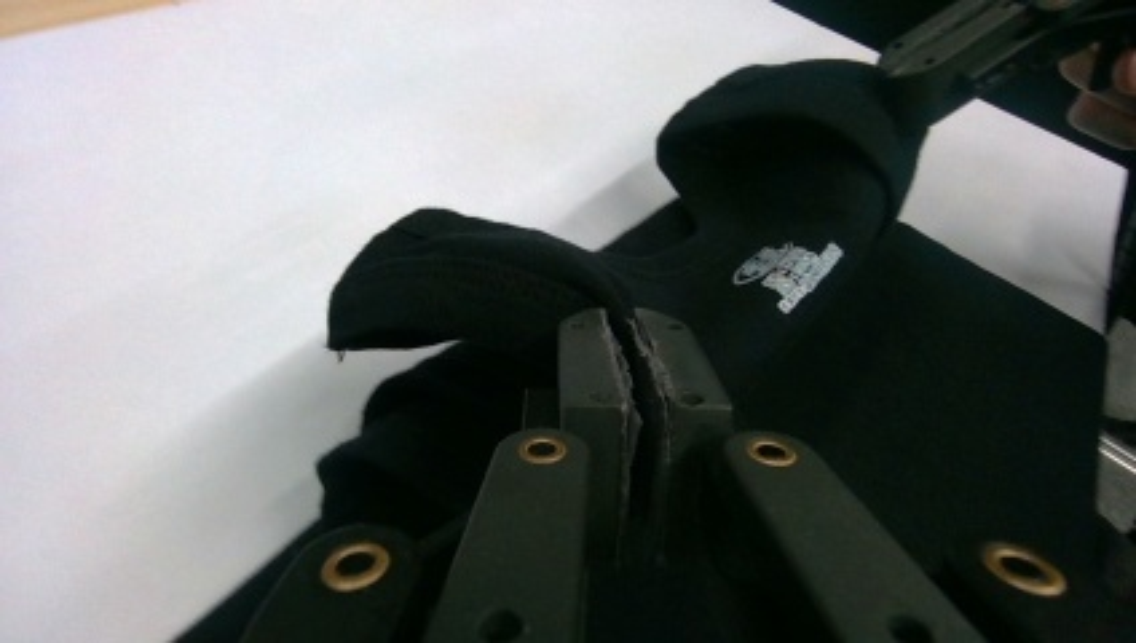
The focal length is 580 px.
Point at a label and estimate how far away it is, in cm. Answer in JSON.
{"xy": [789, 269], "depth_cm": 16.3}
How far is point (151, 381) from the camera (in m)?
0.19
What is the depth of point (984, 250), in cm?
33.2
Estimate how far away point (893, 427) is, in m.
0.24
